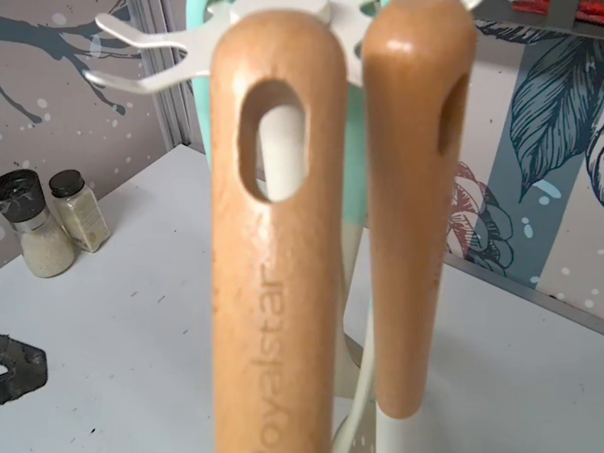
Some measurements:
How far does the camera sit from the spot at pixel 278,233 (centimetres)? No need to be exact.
The camera is 7 centimetres from the spot at pixel 278,233.

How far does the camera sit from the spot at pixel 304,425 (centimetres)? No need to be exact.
The camera is 8 centimetres from the spot at pixel 304,425.

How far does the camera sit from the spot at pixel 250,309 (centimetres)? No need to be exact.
The camera is 7 centimetres from the spot at pixel 250,309.

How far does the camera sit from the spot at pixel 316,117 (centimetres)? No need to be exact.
The camera is 7 centimetres from the spot at pixel 316,117.

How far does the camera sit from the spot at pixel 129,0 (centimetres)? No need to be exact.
The camera is 74 centimetres from the spot at pixel 129,0.

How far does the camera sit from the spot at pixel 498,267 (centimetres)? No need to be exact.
The camera is 63 centimetres from the spot at pixel 498,267.

